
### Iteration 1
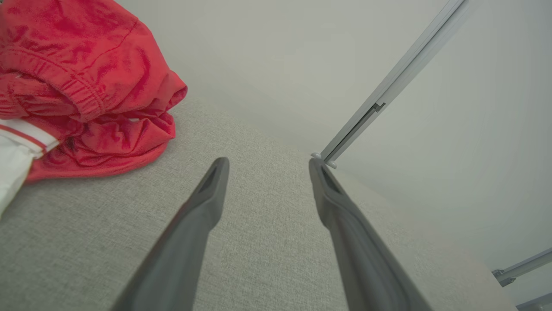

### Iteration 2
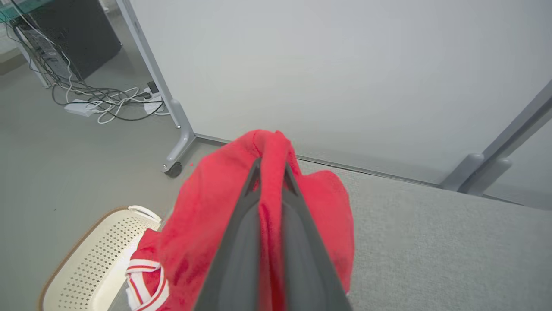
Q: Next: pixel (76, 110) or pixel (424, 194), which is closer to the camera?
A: pixel (424, 194)
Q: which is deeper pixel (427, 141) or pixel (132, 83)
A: pixel (132, 83)
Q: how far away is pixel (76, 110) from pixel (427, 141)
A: about 1.766 m
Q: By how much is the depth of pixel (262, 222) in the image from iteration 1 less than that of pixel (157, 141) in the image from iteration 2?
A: 0.773 m
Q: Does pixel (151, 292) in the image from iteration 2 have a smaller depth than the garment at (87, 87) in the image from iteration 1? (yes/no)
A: no
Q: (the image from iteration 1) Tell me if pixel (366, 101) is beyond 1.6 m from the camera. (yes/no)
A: no
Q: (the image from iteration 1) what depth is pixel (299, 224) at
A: about 0.275 m
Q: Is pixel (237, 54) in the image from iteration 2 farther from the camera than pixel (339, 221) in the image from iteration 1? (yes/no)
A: yes
